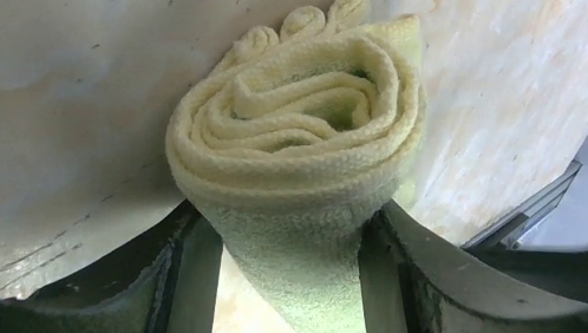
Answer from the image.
Input: Give me the range from the camera to the table at (14, 20). Measure in centimeters. Just the number.
Output: 8.7
Input: Report the depth value at point (91, 49). Measure in centimeters. Just the number.
Output: 10.0
Input: point (522, 138) or the rolled pale yellow towel at (298, 115) nearer to camera
Output: rolled pale yellow towel at (298, 115)
